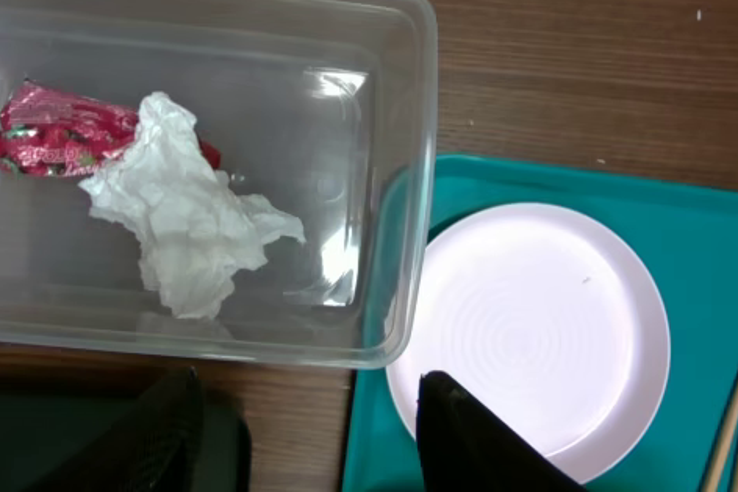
If someone looks at a mirrored copy of this photo, which side, right or left, should they search for the white napkin @ 186,211?

Right

Which way should the red wrapper slide to reach the nearer side edge of the photo, left or right?

Left

Viewed in portrait after an anticlockwise quarter-turn, does the red wrapper lie toward the bottom or top?

Bottom

